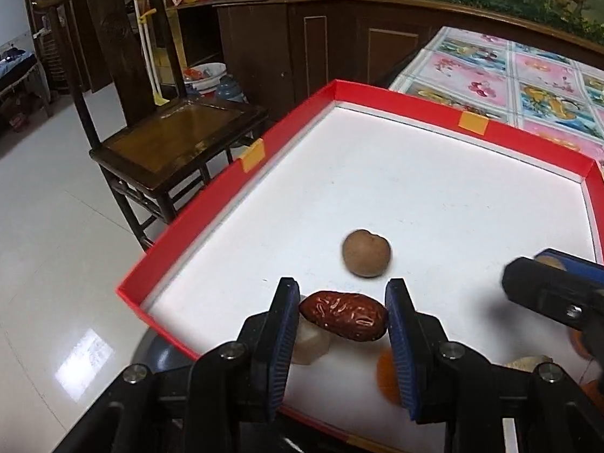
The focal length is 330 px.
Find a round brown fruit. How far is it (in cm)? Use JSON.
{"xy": [367, 253], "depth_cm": 16.2}
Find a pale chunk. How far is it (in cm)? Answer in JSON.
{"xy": [310, 346], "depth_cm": 13.2}
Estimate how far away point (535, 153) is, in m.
0.261
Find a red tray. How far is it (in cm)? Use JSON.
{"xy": [237, 193], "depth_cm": 21.1}
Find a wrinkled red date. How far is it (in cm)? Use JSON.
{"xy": [344, 315], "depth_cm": 11.0}
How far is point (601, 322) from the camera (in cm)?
7.0
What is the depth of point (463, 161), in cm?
26.2
